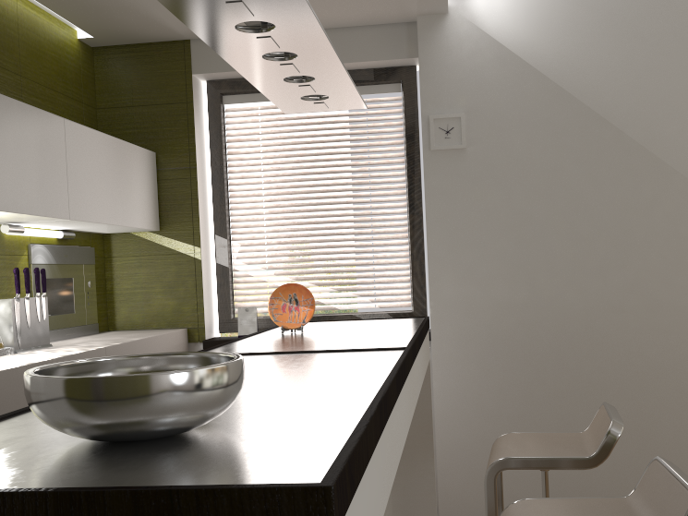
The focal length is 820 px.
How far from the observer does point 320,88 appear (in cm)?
282

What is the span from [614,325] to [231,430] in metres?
3.32

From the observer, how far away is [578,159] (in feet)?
13.7

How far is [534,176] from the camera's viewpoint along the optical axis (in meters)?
4.20

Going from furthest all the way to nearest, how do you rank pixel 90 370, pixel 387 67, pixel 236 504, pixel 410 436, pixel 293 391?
pixel 387 67
pixel 410 436
pixel 293 391
pixel 90 370
pixel 236 504

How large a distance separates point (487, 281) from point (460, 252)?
20 cm

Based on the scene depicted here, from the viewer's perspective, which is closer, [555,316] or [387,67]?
[555,316]

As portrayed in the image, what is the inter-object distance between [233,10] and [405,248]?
9.03ft

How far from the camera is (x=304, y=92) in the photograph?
9.42ft

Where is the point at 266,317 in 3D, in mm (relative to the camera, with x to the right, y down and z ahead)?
(-441, 338, 4670)

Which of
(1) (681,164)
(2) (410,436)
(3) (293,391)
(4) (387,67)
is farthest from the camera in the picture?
(4) (387,67)

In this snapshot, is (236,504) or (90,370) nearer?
(236,504)

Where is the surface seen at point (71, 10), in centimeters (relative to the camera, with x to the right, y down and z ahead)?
(-130, -118, 401)

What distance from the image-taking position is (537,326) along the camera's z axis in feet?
13.8

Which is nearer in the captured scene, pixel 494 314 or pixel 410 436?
pixel 410 436

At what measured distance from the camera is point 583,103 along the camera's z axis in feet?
13.7

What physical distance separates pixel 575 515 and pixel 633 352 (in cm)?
237

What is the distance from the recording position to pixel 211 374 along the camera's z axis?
1120mm

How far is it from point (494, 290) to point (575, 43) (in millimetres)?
1320

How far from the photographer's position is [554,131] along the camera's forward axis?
13.7ft

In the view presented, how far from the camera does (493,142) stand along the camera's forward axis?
4.23m

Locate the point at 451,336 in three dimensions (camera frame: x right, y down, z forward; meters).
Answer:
(0.56, 0.41, 4.25)

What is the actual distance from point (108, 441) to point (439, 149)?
10.9 ft
